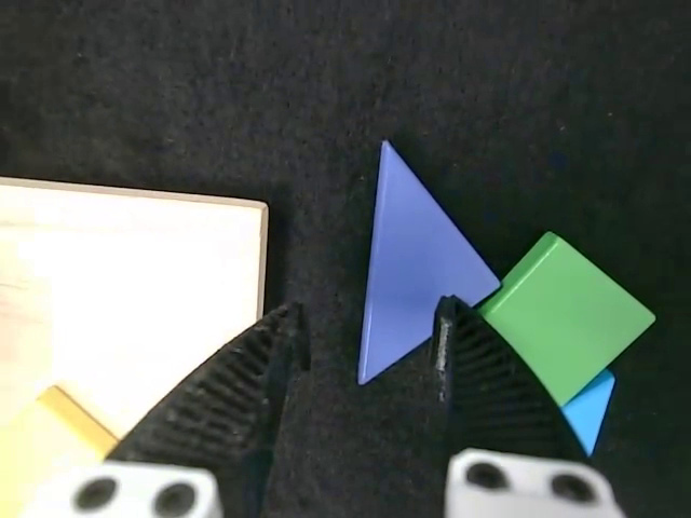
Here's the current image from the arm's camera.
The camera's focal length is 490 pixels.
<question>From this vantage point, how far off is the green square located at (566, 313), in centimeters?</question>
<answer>approximately 12.7 cm</answer>
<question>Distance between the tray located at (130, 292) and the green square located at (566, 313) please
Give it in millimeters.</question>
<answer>approximately 119 mm</answer>
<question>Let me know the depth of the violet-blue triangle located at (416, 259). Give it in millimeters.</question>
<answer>approximately 124 mm</answer>
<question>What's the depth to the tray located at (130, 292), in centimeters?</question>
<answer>approximately 13.8 cm</answer>
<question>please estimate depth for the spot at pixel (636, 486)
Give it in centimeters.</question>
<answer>approximately 15.3 cm</answer>
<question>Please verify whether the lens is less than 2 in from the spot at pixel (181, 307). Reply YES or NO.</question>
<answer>NO</answer>
